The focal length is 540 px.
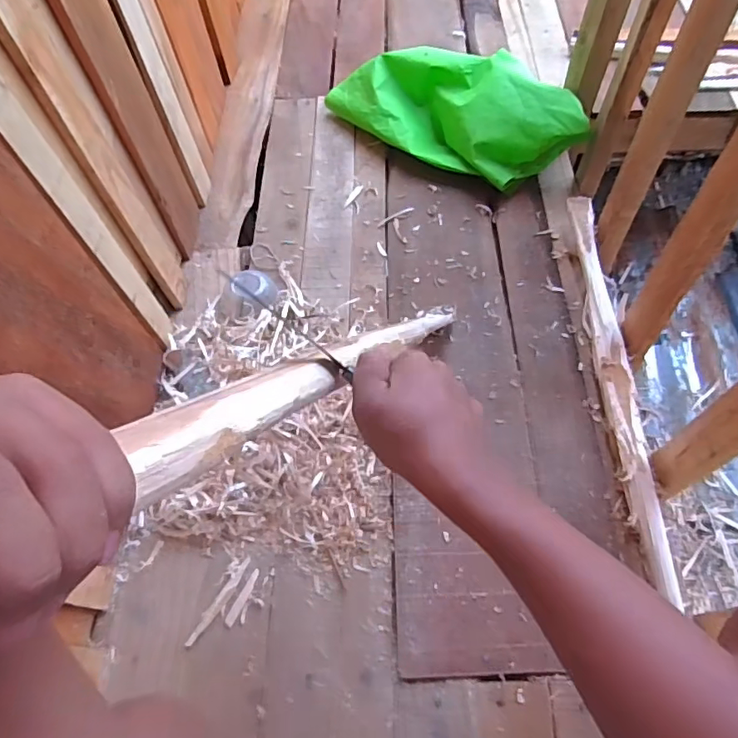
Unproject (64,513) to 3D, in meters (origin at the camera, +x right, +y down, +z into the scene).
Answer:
(-0.091, 0.043, 0.164)

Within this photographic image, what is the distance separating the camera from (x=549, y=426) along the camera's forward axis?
2.523ft

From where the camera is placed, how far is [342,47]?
4.116ft

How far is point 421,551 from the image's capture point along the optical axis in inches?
26.99

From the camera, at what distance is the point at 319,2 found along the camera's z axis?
135.2 cm

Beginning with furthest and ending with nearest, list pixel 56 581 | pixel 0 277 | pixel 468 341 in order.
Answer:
pixel 468 341 → pixel 0 277 → pixel 56 581

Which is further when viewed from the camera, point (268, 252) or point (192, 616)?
point (268, 252)

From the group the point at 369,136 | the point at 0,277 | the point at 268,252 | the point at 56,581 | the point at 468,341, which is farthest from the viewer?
the point at 369,136

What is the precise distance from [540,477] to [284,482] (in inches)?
13.74

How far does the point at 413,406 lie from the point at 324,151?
2.833 ft

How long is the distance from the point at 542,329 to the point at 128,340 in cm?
60.9

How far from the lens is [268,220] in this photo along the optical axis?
100.1 cm

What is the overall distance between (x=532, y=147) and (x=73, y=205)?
72.7 cm

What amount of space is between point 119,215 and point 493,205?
2.089 ft

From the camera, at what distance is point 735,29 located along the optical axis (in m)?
1.227

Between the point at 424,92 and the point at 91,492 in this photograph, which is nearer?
the point at 91,492

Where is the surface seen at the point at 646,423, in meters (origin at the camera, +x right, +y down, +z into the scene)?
(0.656, 0.127, 1.253)

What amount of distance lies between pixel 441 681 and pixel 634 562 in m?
0.290

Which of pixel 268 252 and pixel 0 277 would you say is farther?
pixel 268 252

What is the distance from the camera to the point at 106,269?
2.226 ft

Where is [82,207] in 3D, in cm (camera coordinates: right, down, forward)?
(-33.7, -19.1, 63.5)

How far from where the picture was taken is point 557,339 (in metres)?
0.829

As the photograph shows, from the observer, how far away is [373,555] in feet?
2.263
